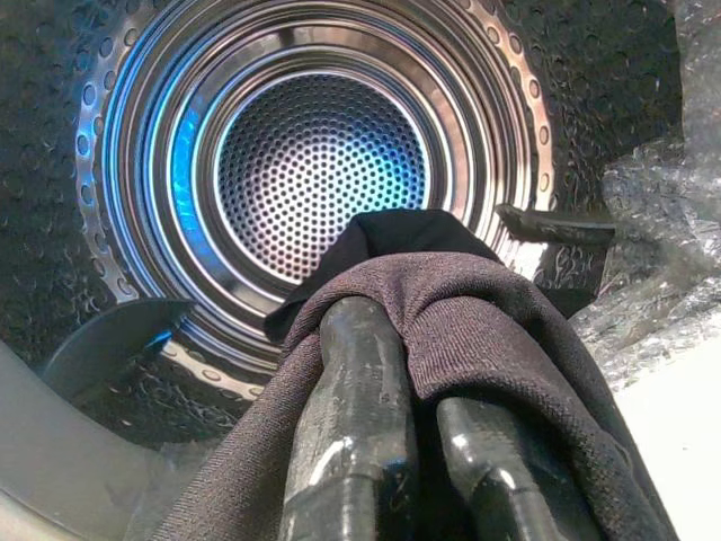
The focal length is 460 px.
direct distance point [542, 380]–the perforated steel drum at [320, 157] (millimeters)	683
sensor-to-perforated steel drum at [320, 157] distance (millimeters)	709
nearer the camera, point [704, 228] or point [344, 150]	point [704, 228]
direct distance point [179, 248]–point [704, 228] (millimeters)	628
